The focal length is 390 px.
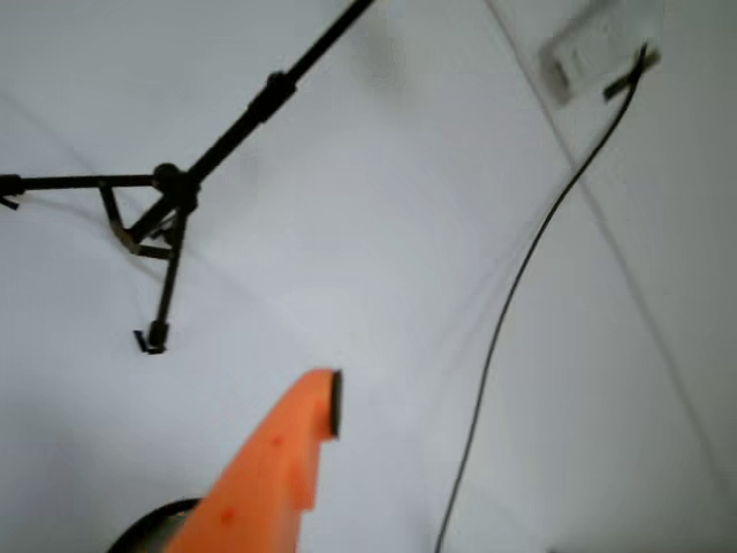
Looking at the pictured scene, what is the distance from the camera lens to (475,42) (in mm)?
436

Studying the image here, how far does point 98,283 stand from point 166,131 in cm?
17.9

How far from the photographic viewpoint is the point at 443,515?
556mm

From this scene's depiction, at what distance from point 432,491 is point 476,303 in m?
0.30

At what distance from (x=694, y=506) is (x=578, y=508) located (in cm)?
35.3

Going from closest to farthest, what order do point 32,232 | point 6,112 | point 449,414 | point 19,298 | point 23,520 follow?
point 23,520 → point 19,298 → point 32,232 → point 6,112 → point 449,414

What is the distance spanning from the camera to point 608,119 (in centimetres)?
49.6

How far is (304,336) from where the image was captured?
54.1cm

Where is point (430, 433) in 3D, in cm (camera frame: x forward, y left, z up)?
(65.5, -8.1, -25.1)

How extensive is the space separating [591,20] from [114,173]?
524mm

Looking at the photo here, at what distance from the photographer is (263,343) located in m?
0.47

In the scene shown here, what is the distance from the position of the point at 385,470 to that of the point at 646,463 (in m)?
0.63

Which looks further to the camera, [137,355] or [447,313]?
[447,313]

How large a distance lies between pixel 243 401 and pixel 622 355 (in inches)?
24.51

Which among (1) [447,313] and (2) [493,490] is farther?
(2) [493,490]

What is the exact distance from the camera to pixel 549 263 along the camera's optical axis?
0.58 meters

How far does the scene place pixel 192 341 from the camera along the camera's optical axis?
1.237ft

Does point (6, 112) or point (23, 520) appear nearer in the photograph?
point (23, 520)

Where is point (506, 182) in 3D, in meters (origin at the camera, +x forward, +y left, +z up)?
(0.514, -0.163, 0.132)

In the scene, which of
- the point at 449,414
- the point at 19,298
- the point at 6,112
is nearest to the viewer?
the point at 19,298

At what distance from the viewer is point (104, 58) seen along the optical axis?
377 millimetres

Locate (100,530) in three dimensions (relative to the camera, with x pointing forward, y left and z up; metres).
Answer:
(0.218, 0.157, -0.139)

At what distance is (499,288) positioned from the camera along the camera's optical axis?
1.897ft
